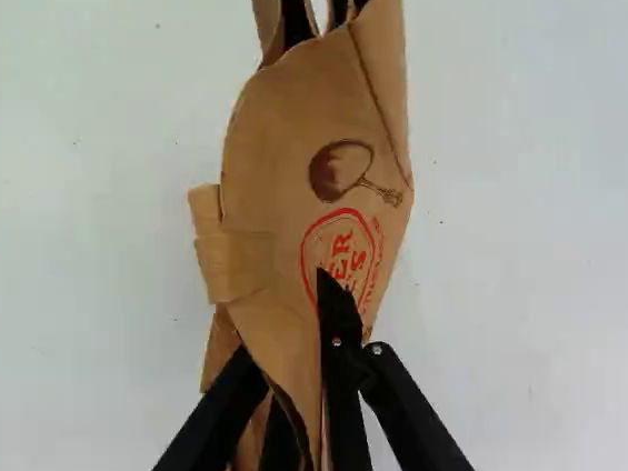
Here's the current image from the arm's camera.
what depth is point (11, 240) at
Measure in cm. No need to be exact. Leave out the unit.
55
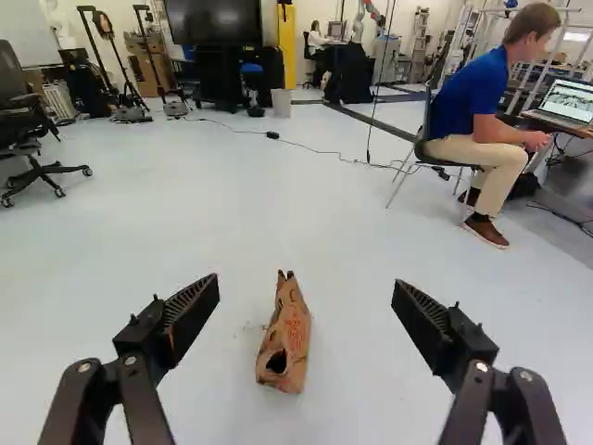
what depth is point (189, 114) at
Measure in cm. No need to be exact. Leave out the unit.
396
